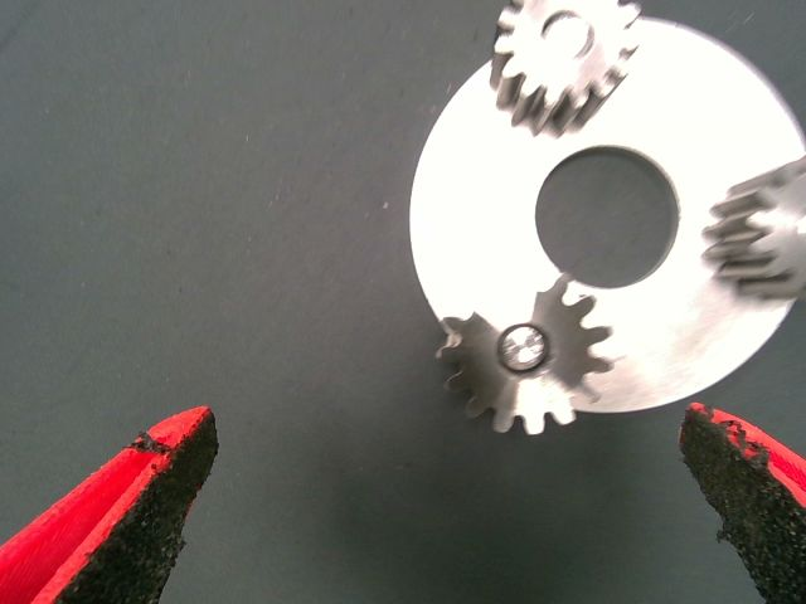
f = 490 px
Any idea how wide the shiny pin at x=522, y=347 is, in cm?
1.6 cm wide.
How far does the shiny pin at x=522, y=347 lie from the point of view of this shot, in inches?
I'd say 5.9 in.
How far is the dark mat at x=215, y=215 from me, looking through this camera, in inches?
7.6 in from the camera.
